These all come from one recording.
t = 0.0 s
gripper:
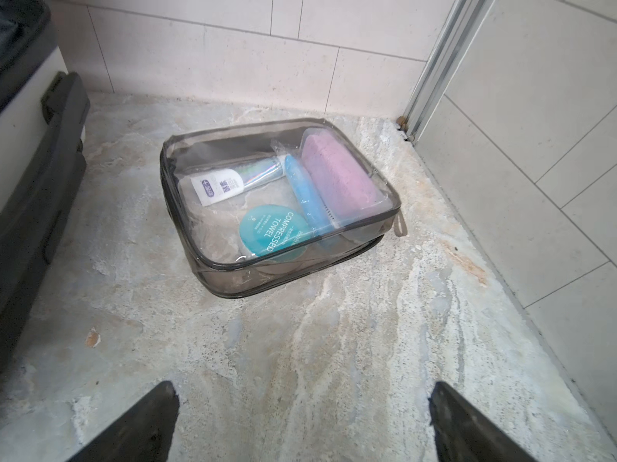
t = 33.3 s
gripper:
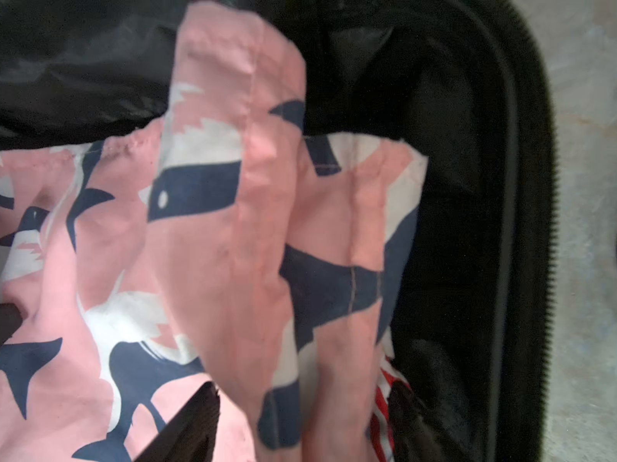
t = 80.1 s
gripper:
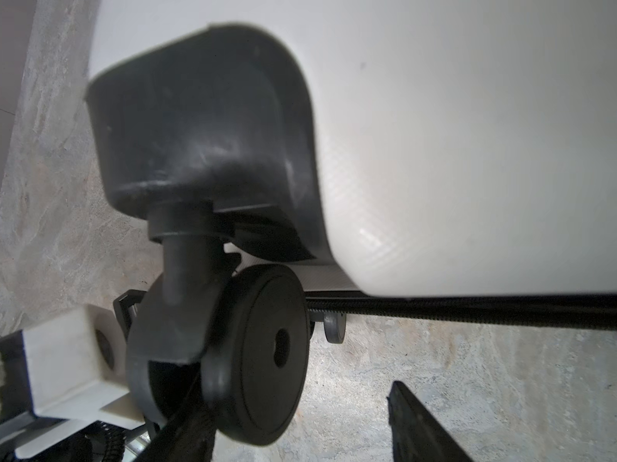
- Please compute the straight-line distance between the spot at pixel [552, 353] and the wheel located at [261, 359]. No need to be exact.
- 10 inches.
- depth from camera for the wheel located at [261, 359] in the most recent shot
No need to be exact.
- 3 inches.
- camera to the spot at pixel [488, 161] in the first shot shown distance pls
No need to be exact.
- 14 inches.
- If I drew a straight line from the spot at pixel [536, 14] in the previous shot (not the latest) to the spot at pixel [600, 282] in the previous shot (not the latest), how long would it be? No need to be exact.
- 6 inches.
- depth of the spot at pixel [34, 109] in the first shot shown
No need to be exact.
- 6 inches.
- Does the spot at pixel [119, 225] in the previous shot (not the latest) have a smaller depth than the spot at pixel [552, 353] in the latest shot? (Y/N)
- Y.
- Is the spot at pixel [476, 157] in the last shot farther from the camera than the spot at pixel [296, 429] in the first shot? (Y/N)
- N.
